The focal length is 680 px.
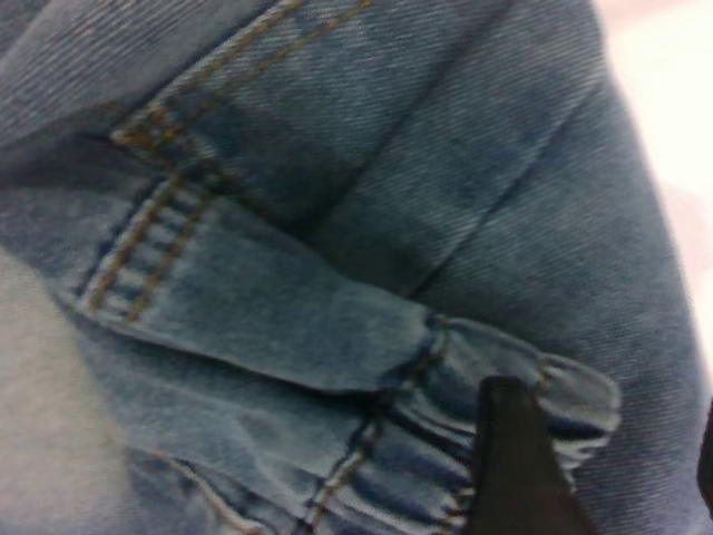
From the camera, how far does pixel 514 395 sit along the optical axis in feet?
0.384

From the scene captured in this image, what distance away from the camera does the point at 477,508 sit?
0.278 ft

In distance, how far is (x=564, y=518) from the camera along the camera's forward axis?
0.082 metres

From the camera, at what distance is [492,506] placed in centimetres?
8.5

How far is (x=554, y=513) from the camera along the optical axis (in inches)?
3.29

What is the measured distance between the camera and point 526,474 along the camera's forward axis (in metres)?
0.093

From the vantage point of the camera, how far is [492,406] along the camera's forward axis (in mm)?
113

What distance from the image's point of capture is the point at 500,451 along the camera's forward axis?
0.099m
